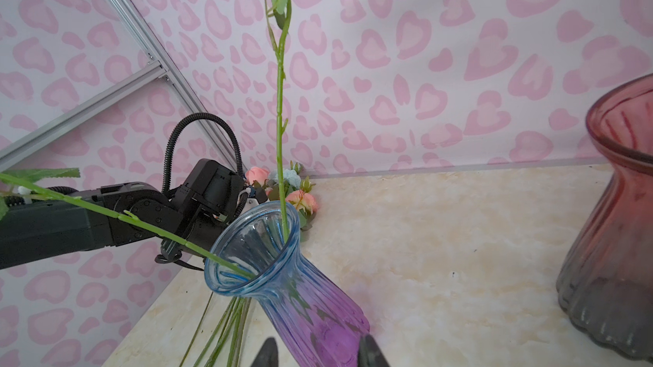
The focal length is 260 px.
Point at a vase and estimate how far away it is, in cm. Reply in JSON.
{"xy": [624, 276], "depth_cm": 20.0}
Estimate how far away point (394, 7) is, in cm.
40.7
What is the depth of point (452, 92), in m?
0.447
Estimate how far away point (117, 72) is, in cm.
65.0
